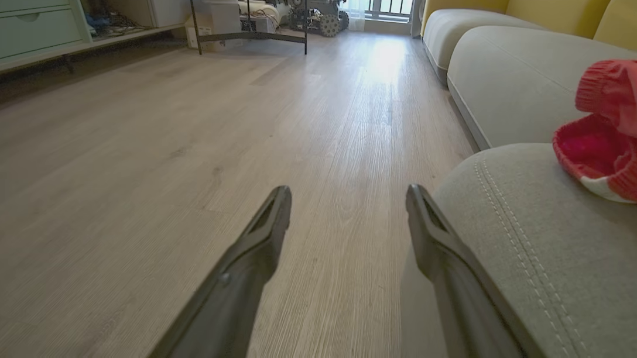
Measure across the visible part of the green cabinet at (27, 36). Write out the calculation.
Real span ~ 14.6 cm
Opposite edges: (23, 14), (30, 52)
Apparent span = sqrt((30 - 23)**2 + (52 - 14)**2) = 39 px
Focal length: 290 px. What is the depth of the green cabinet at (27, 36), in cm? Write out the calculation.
Depth = focal length * real span / apparent span = 290 * 14.6 / 39 = 108.6 cm
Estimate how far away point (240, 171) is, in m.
0.828
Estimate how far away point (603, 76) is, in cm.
18.0
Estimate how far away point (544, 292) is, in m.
0.161
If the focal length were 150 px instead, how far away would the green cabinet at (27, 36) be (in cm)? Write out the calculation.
Depth = focal length * real span / apparent span = 150 * 14.6 / 39 = 56.2 cm
